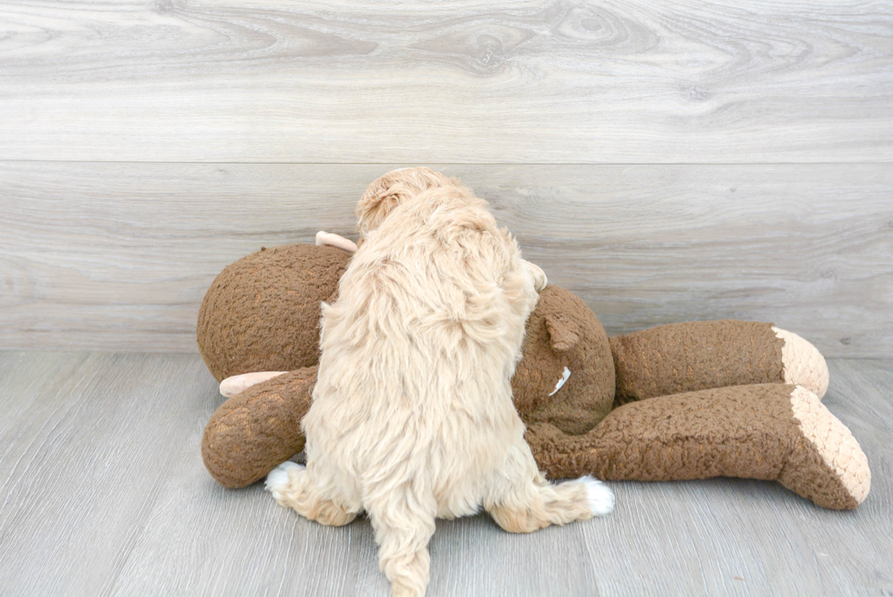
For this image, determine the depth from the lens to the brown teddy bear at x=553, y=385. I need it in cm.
roughly 74.9 centimetres
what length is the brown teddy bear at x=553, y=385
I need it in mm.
roughly 550 millimetres
